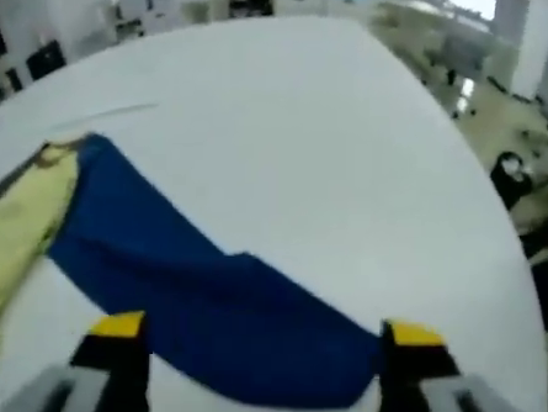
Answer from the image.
**Question:** From this vantage point, how far off is the spot at [462, 197]?
(A) 0.216 m (B) 0.464 m
**Answer:** (A)

**Question:** For the spot at [275, 0] and the spot at [310, 137], how much farther from the camera is the first?
(A) 1.336 m (B) 0.738 m
**Answer:** (A)

**Question:** Please estimate how far the spot at [230, 247] lies from the spot at [356, 56].
(A) 0.471 m (B) 0.796 m
**Answer:** (A)

**Question:** Find out if the spot at [230, 247] is farther than 0.096 m from the camera
(A) Yes (B) No
**Answer:** (A)

**Question:** Quick one: depth of the spot at [145, 112]?
(A) 0.349 m (B) 0.569 m (C) 0.929 m (D) 0.214 m
**Answer:** (A)

**Question:** Estimate, in the real 3D scene, the distance from the spot at [310, 137] to the spot at [451, 82].
(A) 4.183 m (B) 2.209 m
**Answer:** (B)

**Question:** What is the distance between the camera and the spot at [356, 56]?
(A) 0.223 m (B) 0.451 m (C) 0.110 m (D) 0.054 m
**Answer:** (B)

**Question:** Estimate the distance between the camera and the spot at [451, 82].
(A) 0.890 m (B) 0.267 m (C) 1.625 m (D) 0.488 m
**Answer:** (C)

